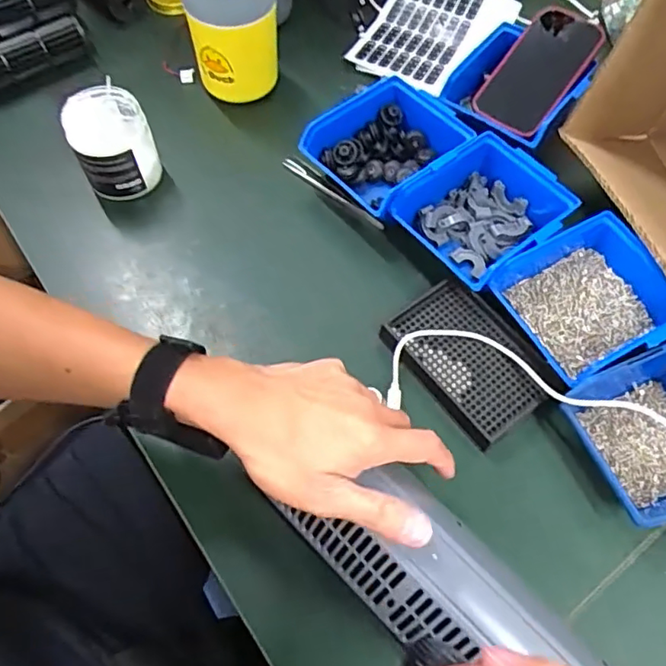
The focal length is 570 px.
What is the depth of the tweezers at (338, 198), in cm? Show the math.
Edge pixels: (285, 159), (383, 230)
Physical size parallel to the image plane ≈ 12.7 cm
Size in the image = √((383 − 285)² + (230 − 159)²) = 121 px
Depth = focal length × physical size / size in the image = 570 × 12.7 / 121 = 59.8 cm
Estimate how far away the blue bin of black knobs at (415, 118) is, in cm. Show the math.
Edge pixels: (347, 194), (444, 106)
Physical size parallel to the image plane ≈ 13.2 cm
Size in the image = √((444 − 347)² + (194 − 106)²) = 131 px
Depth = focal length × physical size / size in the image = 570 × 13.2 / 131 = 57.4 cm
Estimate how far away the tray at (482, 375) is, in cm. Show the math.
Edge pixels: (416, 300), (524, 417)
Physical size parallel to the image plane ≈ 13.6 cm
Size in the image = √((524 − 416)² + (417 − 300)²) = 159 px
Depth = focal length × physical size / size in the image = 570 × 13.6 / 159 = 48.8 cm
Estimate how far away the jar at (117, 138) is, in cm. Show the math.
Edge pixels: (84, 88), (141, 197)
Physical size parallel to the image plane ≈ 12.1 cm
Size in the image = √((141 − 84)² + (197 − 88)²) = 123 px
Depth = focal length × physical size / size in the image = 570 × 12.1 / 123 = 56.1 cm
